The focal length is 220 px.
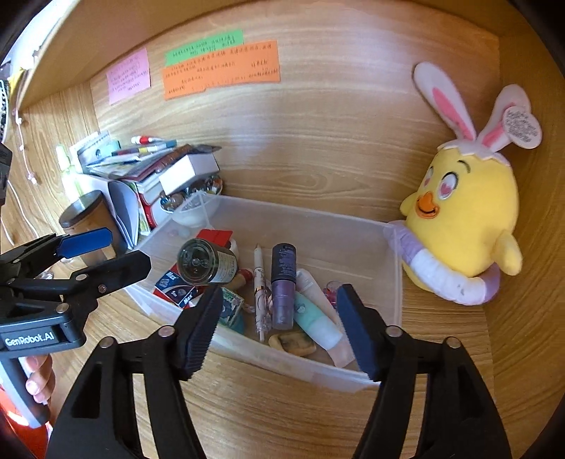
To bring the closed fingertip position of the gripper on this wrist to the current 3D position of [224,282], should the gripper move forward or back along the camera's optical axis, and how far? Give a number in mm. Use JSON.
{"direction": "forward", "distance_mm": 72}

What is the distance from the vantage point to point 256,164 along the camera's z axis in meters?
0.331

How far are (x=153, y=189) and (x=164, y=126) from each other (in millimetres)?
124

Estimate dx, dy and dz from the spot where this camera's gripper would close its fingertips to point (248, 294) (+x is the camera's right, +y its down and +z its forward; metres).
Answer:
(-0.035, 0.031, 0.110)

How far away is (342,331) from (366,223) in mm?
112

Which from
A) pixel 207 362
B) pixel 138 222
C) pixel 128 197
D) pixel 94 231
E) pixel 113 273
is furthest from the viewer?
pixel 138 222

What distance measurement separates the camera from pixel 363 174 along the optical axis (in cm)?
29.0

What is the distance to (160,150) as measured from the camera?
30.7 cm

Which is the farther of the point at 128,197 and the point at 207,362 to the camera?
the point at 128,197

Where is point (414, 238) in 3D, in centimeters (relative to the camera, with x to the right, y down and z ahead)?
(13.2, 0.4, 18.3)

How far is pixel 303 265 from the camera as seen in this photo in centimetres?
26.8

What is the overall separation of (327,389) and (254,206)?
21.3cm

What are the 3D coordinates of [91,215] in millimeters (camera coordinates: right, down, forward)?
(-263, -27, 224)

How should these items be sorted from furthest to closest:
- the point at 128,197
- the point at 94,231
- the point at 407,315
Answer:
the point at 128,197 > the point at 407,315 > the point at 94,231

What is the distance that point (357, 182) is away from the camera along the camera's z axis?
30.0cm

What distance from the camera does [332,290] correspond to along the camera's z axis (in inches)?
9.03

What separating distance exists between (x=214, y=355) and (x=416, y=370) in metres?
0.191

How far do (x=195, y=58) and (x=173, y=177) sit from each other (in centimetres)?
19.3

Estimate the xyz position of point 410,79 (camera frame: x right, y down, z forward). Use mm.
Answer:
(165, -193, 182)

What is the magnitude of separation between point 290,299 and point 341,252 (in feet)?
0.311

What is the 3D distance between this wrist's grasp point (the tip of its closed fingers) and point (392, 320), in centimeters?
8.6

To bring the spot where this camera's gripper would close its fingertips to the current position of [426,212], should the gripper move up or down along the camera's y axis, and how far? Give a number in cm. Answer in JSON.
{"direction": "up", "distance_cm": 5.9}

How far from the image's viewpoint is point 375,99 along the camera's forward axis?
0.219 meters

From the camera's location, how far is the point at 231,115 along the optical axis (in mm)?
290

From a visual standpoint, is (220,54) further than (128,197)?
No

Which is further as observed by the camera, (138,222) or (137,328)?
(138,222)

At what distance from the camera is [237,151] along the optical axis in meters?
0.325
